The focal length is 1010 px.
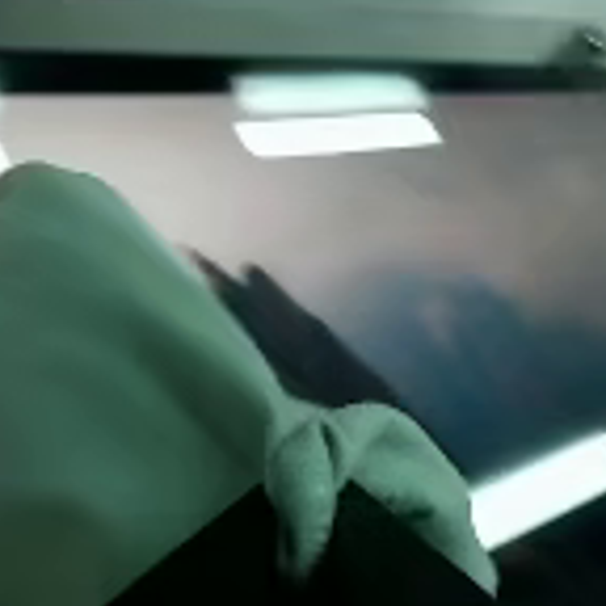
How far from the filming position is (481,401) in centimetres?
75.5

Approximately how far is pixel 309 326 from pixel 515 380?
182 millimetres

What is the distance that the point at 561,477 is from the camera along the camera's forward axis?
2.452 ft

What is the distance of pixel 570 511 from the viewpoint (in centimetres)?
73.1

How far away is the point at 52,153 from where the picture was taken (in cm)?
70.0

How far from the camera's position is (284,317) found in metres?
0.710

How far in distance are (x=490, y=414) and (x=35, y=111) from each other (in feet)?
1.294

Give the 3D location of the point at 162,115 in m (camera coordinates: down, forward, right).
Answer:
(-0.143, 0.779, -0.107)

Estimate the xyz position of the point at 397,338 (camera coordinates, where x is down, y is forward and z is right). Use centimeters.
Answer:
(2.7, 75.3, 7.0)

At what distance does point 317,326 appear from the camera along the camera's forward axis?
721 mm

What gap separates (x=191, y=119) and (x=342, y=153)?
5.43 inches

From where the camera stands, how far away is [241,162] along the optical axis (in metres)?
0.791

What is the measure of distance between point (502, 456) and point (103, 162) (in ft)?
1.171

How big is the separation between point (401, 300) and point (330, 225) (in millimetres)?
82

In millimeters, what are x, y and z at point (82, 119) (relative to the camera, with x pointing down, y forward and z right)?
(-131, 733, -159)

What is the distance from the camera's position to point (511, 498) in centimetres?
71.0

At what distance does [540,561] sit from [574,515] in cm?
6.0

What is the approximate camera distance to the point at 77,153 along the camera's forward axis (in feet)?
2.333
